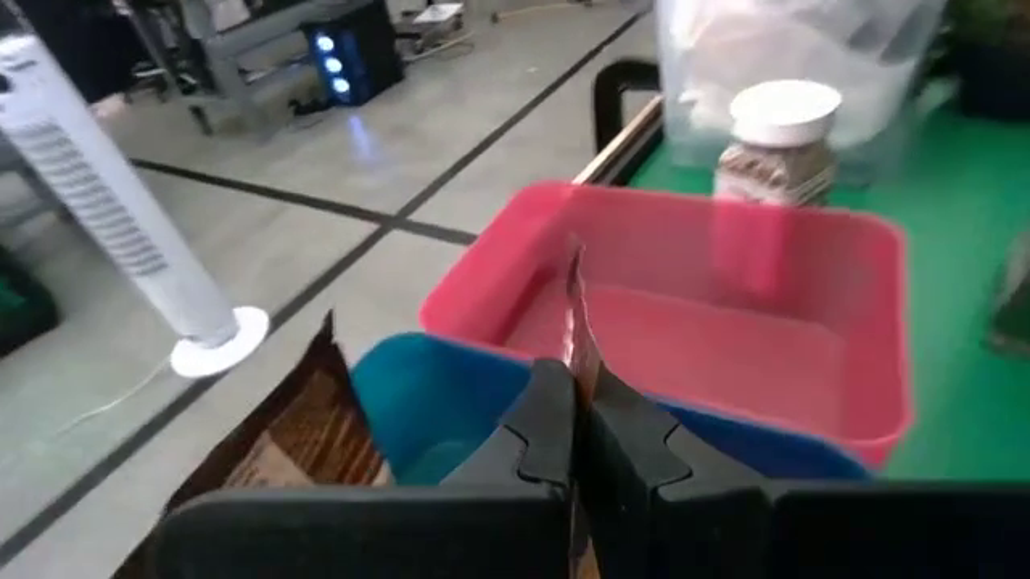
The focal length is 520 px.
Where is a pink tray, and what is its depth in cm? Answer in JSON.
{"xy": [745, 295], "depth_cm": 27.9}
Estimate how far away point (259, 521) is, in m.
0.035
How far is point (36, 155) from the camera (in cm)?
118.9
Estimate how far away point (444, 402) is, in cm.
23.1
